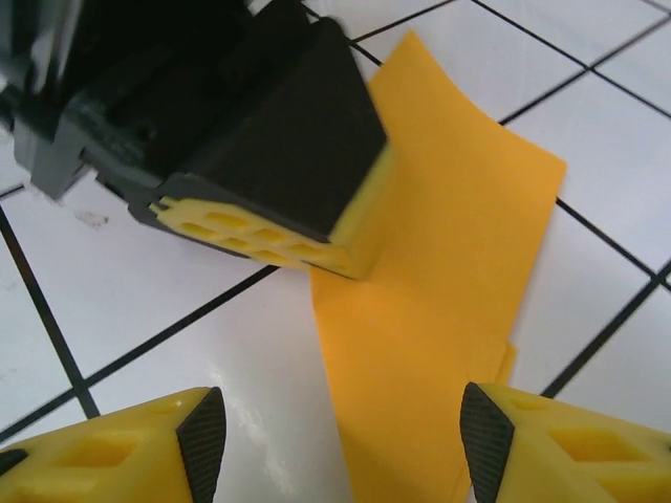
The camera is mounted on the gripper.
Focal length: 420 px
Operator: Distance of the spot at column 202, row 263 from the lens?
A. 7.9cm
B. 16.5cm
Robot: B
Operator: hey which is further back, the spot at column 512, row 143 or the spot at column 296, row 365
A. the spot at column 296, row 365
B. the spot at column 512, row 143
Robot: B
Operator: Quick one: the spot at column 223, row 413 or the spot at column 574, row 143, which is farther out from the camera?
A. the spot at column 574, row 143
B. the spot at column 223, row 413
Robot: A
